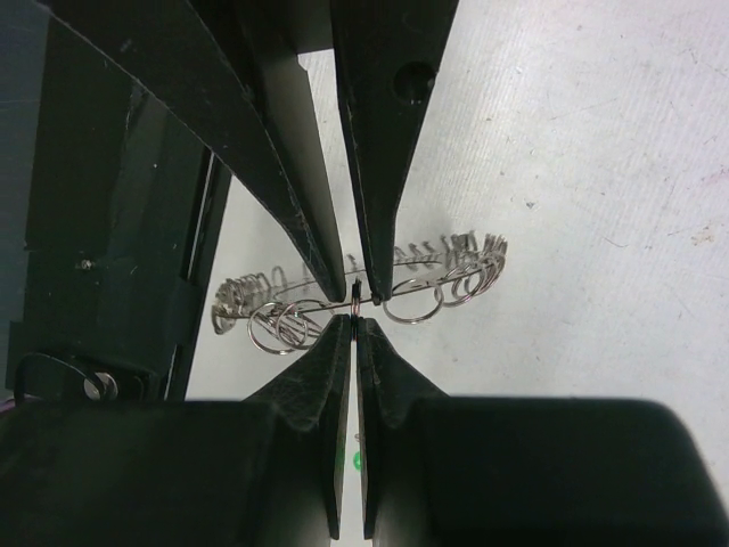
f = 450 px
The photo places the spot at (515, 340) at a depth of 13.8 in.
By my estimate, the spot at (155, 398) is 15.2 in from the camera.
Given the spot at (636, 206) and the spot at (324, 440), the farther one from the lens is the spot at (636, 206).
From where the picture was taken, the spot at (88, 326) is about 14.7 in away.
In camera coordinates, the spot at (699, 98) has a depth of 12.1 in.
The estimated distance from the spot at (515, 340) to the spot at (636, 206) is 5.2 in.
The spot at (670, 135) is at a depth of 12.3 in.
